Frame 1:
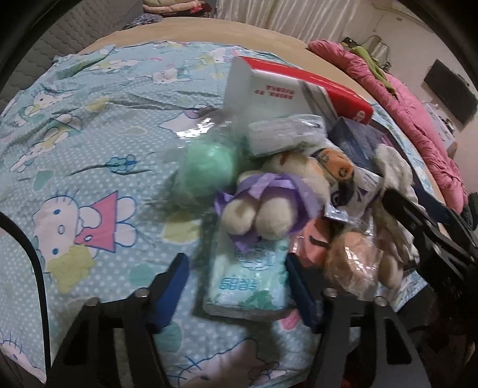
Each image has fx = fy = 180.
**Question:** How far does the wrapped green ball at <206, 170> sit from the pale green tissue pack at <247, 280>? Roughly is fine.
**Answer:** Around 0.07 m

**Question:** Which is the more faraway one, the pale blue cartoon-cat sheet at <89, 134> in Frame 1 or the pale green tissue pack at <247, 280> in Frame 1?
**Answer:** The pale blue cartoon-cat sheet

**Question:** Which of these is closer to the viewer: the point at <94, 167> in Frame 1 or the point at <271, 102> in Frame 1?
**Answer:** The point at <94, 167> in Frame 1

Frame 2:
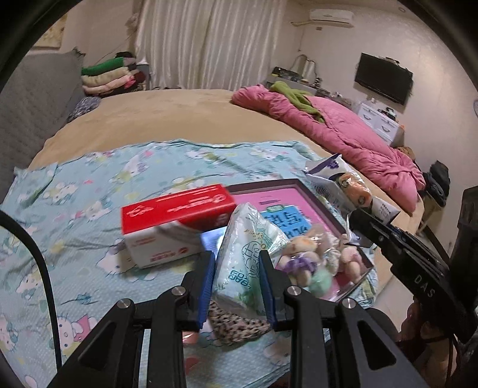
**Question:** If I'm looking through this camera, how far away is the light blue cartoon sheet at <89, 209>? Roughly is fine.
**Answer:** Around 0.31 m

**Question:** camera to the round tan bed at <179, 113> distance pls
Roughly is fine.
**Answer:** Around 0.81 m

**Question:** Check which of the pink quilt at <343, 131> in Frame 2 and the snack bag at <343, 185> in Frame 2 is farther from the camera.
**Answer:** The pink quilt

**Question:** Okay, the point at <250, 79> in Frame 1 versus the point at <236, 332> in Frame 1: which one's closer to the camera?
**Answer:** The point at <236, 332> in Frame 1

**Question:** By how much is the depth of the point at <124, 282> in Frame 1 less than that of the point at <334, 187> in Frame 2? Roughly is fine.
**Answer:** 0.07 m

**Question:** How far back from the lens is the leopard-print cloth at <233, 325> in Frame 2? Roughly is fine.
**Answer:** Around 0.20 m

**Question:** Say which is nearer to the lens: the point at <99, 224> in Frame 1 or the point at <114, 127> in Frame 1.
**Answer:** The point at <99, 224> in Frame 1

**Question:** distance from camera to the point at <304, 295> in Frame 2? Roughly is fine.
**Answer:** Around 0.07 m

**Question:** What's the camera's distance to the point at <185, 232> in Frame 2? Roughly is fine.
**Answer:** Around 0.25 m

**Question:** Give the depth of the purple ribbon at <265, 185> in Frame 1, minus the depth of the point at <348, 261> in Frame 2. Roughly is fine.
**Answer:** -0.18 m

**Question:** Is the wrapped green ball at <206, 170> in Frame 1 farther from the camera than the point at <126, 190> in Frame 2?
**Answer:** No

